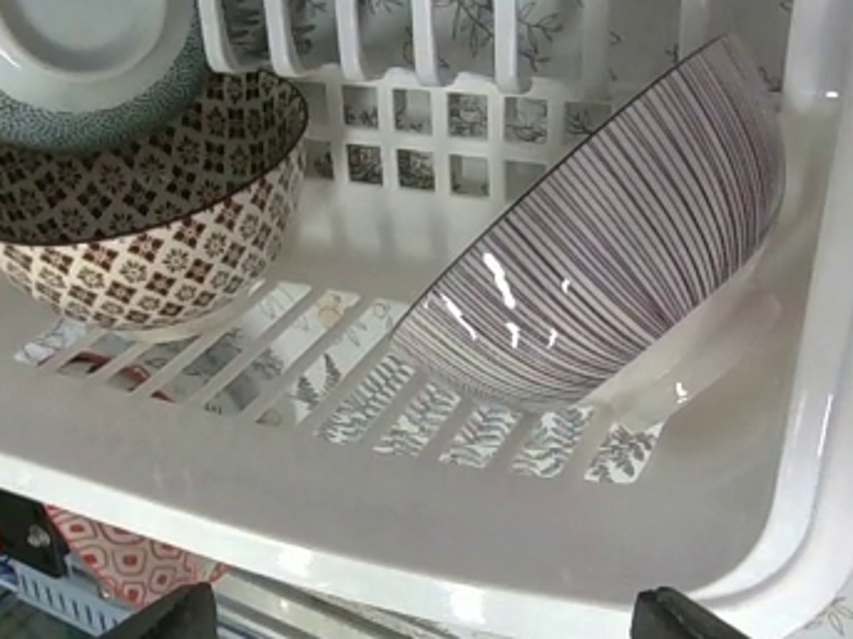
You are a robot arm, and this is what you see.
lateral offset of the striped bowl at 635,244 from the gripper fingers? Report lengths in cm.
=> 4.6 to the right
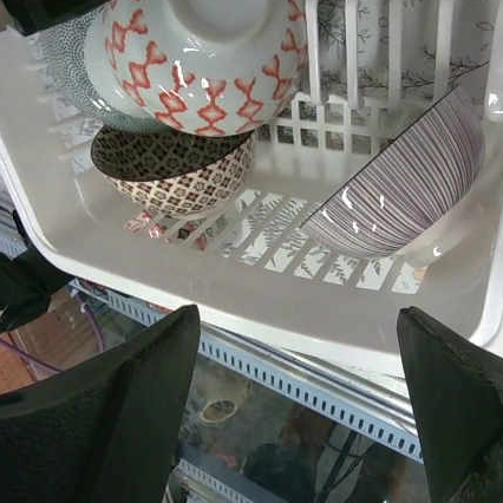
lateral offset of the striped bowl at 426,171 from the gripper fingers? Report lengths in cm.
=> 5.9 to the right
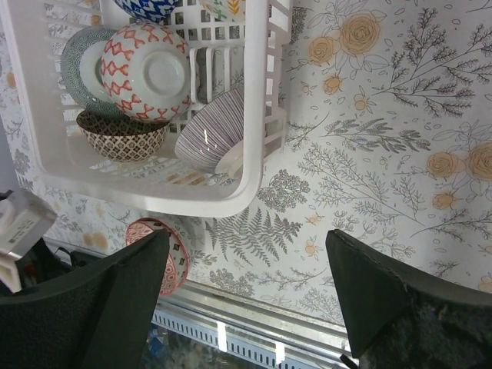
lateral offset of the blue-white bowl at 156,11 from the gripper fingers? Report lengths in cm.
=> 11.7 to the left
